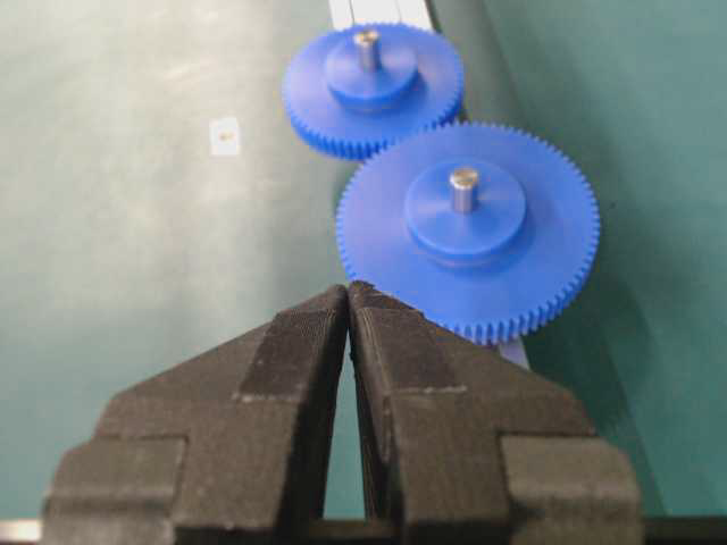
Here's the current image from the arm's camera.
**Question:** For the log: distance between the surface at (277, 84) and the surface at (583, 510), in centimetres? Just the number.
**Answer:** 44.4

**Question:** More than 4 centimetres between the camera and the surface at (583, 510)? Return a boolean.
**Answer:** true

**Question:** Camera-to-surface at (350, 53) range, in centimetres? Just the number.
**Answer:** 39.3

**Question:** Find the distance between the surface at (97, 116) and the camera. (Unit: centimetres) Just the number.
**Answer:** 48.4

